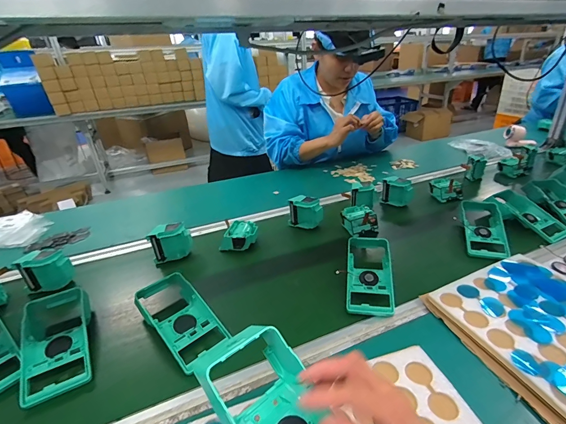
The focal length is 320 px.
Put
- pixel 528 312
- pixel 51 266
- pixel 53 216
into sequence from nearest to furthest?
pixel 528 312 → pixel 51 266 → pixel 53 216

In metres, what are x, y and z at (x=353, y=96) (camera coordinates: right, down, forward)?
(0.282, -0.456, 1.242)

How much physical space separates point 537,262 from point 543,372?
0.27 metres

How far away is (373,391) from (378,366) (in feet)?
0.63

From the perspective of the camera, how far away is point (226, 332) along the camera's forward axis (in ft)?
1.71

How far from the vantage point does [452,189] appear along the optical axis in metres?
0.94

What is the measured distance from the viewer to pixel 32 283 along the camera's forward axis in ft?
2.21

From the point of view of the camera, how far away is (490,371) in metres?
0.43

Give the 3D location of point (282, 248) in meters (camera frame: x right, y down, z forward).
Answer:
(0.000, 0.085, 0.758)

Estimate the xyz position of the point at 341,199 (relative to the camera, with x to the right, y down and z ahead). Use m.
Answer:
(0.175, -0.039, 0.927)

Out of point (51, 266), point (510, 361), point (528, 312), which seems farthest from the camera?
point (51, 266)

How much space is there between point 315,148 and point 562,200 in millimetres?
764

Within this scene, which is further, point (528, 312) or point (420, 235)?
point (420, 235)

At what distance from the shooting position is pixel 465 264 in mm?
691

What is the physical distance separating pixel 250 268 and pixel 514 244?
0.60 meters

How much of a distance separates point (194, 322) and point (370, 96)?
1.12m

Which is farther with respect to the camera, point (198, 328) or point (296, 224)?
point (296, 224)

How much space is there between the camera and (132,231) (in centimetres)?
85.5

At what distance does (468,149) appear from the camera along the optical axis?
132.8 cm

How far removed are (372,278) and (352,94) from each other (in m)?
0.89

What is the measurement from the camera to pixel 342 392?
0.868ft

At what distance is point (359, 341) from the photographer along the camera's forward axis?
49.4cm

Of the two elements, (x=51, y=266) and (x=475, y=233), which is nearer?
(x=51, y=266)
